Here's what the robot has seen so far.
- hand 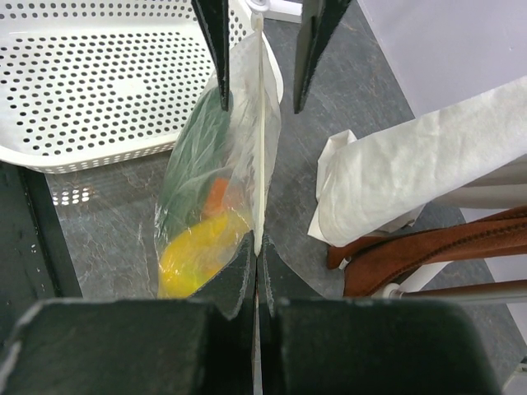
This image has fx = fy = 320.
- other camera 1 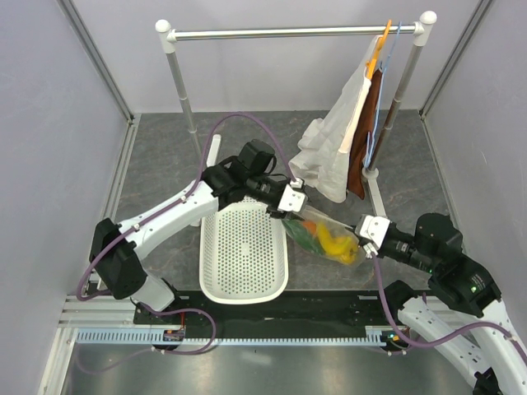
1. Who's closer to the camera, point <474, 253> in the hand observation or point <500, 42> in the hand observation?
Point <474, 253> in the hand observation.
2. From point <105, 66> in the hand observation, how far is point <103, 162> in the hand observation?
0.146 m.
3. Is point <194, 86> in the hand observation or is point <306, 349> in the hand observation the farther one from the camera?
Point <194, 86> in the hand observation.
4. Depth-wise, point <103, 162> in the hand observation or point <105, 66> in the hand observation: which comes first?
Point <103, 162> in the hand observation.
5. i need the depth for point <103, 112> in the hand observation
0.398 m.
